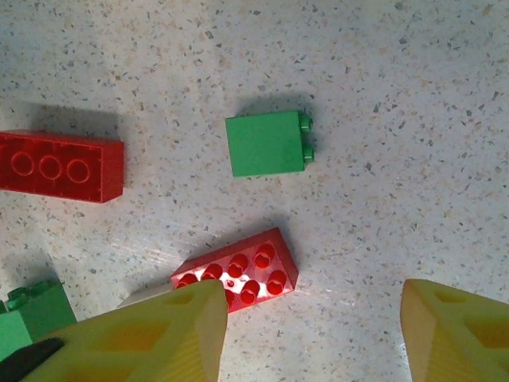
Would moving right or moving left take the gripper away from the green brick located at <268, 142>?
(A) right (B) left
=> A
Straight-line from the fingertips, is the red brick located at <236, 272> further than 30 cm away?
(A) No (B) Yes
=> A
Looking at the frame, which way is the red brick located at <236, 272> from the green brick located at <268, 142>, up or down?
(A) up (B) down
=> B
